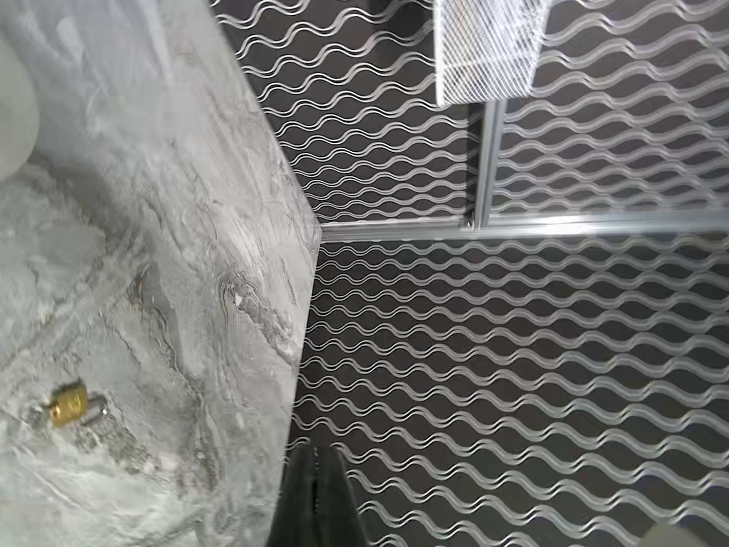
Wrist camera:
> What distance separates point [616, 264] from the camera? [inches] Leave out the unit.
31.0
> How much distance separates the camera from point [655, 420]? [inches] Leave out the unit.
25.6
> Please determine whether point [485, 135] is closer to the camera than point [239, 94].
Nope
> Next, the distance between point [652, 44] and point [655, 420]. [inches] Leave out the unit.
21.2
